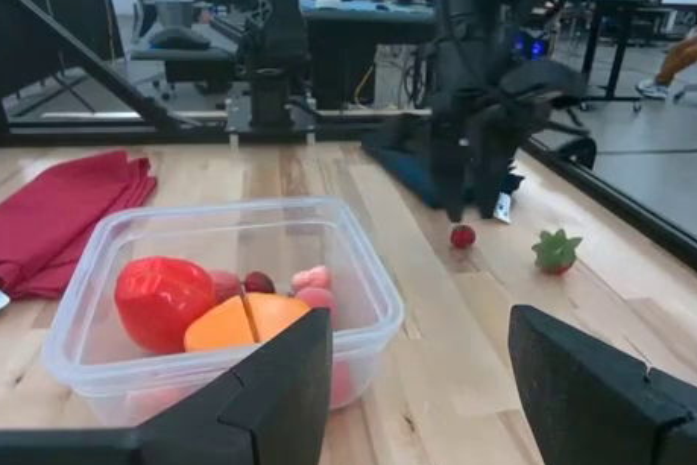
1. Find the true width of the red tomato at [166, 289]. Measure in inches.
2.1 inches wide.
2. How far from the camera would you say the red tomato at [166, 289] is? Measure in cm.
Roughly 29.0 centimetres from the viewpoint.
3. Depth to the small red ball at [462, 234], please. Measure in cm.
The small red ball at [462, 234] sits about 45.5 centimetres away.
